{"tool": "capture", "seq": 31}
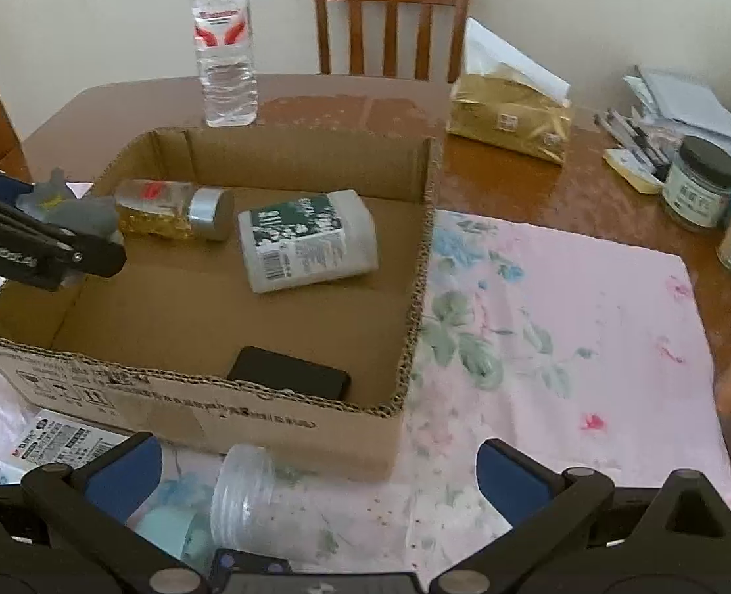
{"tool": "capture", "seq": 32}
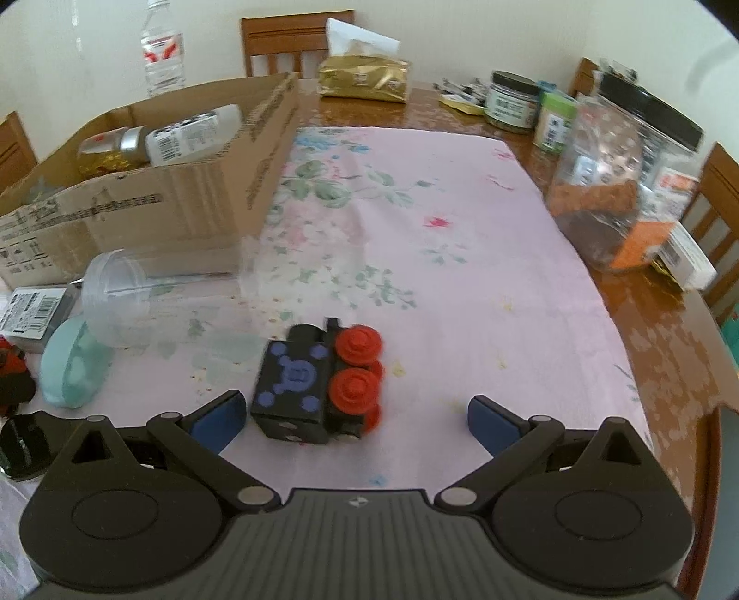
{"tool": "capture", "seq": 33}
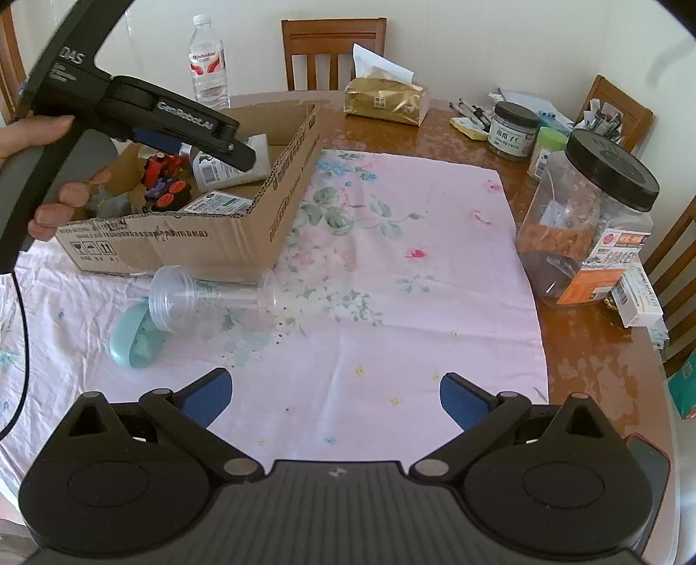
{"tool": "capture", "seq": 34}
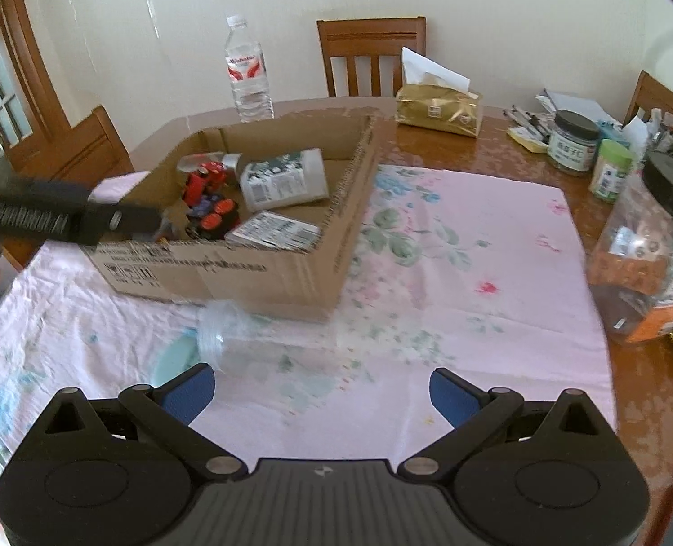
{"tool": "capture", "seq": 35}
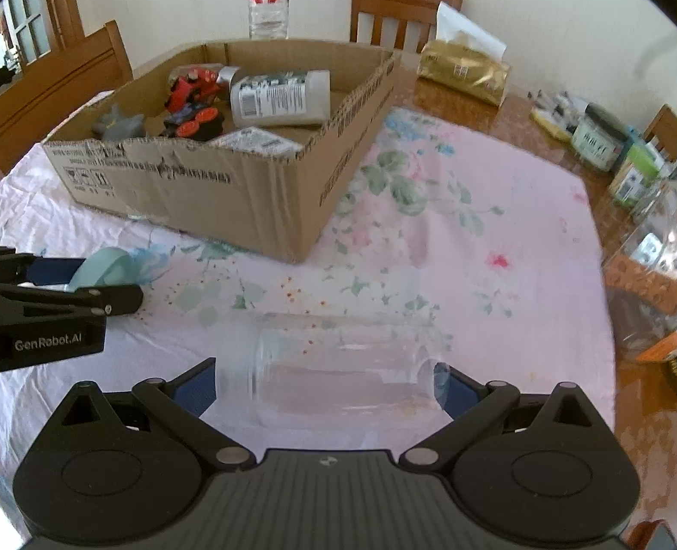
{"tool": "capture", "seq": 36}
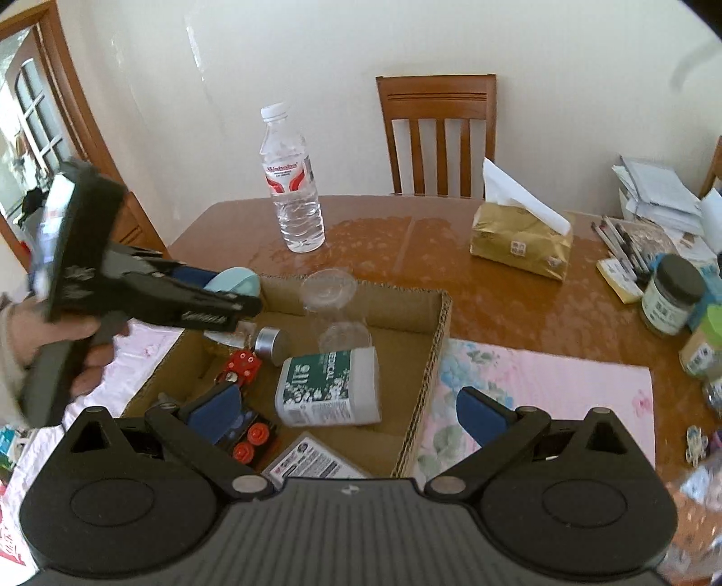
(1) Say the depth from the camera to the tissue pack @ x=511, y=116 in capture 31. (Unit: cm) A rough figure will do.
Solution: 47 cm.
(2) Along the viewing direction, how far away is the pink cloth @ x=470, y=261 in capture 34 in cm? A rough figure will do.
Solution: 29 cm from the camera.
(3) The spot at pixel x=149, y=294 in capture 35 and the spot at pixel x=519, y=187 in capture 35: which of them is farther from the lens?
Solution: The spot at pixel x=519, y=187 in capture 35 sits farther back.
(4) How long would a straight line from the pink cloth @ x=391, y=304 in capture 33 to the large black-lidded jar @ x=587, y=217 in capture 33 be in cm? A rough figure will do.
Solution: Close to 18 cm.
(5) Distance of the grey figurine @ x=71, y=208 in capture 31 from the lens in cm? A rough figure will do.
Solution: Approximately 22 cm.
